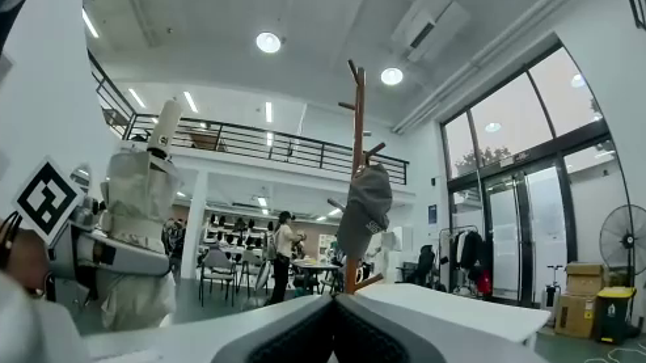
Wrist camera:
How long is the grey cap, as best you can tell (millimeters)? 273
Width of the grey cap greater than 80 mm? True or false? True.
